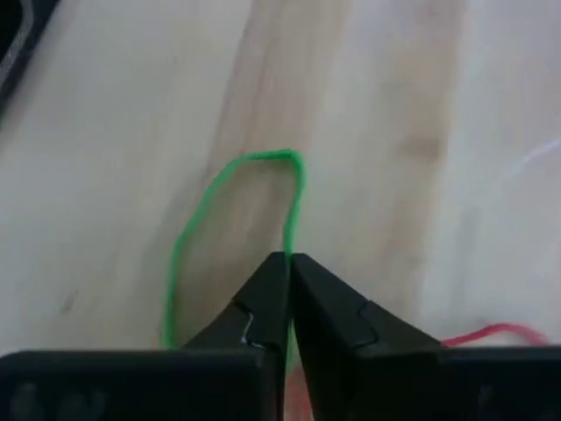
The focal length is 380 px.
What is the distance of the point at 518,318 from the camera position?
0.116 metres

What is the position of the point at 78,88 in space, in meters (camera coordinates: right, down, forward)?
(-0.066, -0.040, 0.120)

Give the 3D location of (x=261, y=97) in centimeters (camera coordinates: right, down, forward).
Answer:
(-0.7, -3.7, 12.6)

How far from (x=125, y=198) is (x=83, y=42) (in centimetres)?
5.7

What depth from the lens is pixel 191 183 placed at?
11.6 cm

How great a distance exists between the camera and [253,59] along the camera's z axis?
0.423 feet

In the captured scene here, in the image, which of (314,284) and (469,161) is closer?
(314,284)

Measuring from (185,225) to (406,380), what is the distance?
0.263 ft

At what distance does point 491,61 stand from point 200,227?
0.118 metres

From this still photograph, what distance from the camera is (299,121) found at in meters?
0.125

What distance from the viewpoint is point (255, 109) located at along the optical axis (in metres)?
0.124

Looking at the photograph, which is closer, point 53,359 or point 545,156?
point 53,359

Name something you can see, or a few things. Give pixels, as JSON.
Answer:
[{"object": "green rubber band", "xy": [192, 226]}]

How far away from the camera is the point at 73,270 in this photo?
0.106 m

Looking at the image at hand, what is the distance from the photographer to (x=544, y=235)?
12.4cm

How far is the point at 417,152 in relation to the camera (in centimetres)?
12.7

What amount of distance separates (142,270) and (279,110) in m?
0.066

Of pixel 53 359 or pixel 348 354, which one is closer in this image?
pixel 53 359
